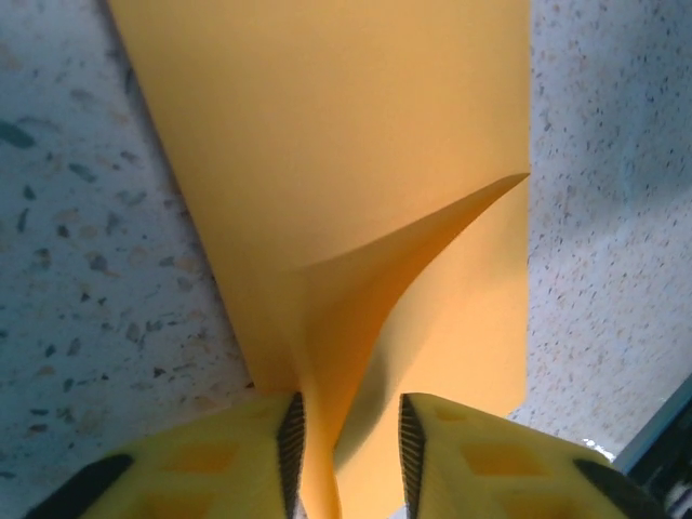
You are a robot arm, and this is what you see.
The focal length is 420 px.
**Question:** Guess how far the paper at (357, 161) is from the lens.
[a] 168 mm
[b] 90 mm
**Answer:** b

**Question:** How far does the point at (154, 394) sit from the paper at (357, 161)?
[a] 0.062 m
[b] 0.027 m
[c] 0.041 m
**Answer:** a

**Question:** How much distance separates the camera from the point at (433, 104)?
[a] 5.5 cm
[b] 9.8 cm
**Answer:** b

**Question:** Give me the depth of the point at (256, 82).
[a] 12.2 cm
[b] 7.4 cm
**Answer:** b

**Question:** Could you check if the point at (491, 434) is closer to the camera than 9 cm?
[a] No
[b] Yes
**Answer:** b

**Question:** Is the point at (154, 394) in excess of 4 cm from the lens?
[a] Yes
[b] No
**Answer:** a

